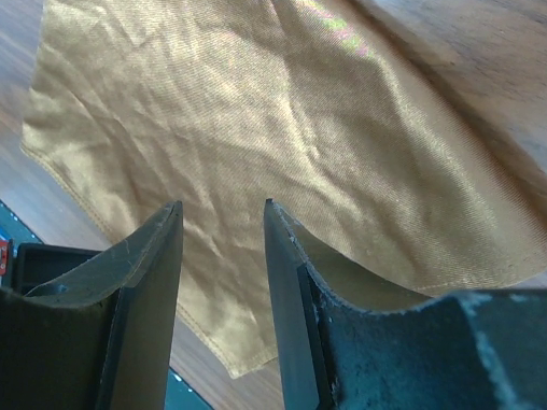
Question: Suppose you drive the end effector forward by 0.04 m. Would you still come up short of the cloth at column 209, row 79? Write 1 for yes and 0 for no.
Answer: 1

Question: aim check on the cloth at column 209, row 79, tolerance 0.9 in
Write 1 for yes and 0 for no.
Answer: 1

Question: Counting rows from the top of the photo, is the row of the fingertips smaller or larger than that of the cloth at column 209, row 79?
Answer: larger

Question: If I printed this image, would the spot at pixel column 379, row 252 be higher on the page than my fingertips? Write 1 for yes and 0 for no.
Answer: 0

